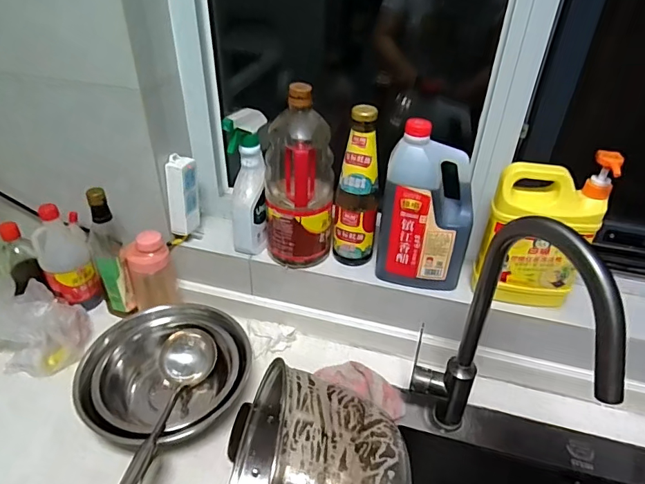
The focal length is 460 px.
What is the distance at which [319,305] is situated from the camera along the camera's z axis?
80.8 cm

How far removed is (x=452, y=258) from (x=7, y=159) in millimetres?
804

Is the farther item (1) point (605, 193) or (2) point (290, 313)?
(2) point (290, 313)

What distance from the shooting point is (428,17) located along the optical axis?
1.384 m

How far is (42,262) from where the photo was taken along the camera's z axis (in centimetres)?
78.6

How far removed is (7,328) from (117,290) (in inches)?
6.60

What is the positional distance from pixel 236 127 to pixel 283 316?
1.129 ft

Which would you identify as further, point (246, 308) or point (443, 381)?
point (246, 308)

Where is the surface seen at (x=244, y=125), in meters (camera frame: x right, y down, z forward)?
(-0.118, -0.176, 0.694)

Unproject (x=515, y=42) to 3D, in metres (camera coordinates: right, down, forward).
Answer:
(0.256, -0.265, 0.609)

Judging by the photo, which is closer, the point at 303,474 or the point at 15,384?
the point at 303,474

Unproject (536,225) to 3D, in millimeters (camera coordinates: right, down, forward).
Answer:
(214, -16, 459)

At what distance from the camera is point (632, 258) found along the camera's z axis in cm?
78.2

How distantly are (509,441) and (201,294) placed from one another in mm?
574

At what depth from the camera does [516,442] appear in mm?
699

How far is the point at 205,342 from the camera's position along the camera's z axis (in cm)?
74.5

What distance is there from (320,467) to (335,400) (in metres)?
0.076

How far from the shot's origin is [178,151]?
0.816 meters

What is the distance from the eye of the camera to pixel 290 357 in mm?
806

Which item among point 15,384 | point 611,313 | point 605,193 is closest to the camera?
point 611,313

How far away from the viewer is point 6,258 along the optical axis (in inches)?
32.76

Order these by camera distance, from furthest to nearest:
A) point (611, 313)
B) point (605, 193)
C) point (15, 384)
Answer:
point (15, 384)
point (605, 193)
point (611, 313)

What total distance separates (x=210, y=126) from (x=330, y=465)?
594mm
